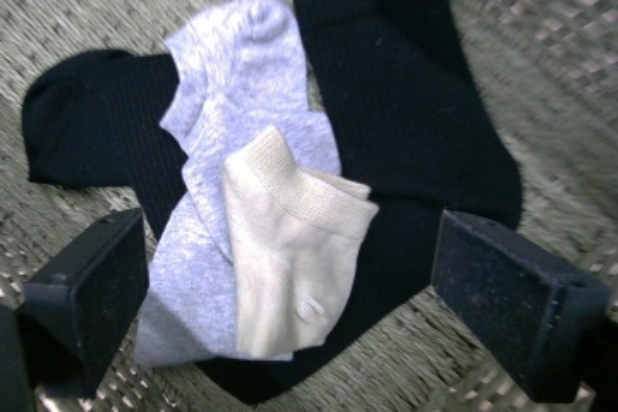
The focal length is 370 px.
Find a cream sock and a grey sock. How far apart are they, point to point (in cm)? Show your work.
Cream sock: at (289, 249), depth ≈ 14.9 cm
Grey sock: at (206, 170), depth ≈ 16.9 cm
Gap across the image ≈ 4.9 cm
Depth gap = 16.9 − 14.9 = 2.0 cm
Distance = √(gap across the image² + depth gap²) = √(4.9² + 2.0²) = 5.3 cm
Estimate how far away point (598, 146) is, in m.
0.175
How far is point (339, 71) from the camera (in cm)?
18.6
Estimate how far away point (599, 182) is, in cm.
17.5
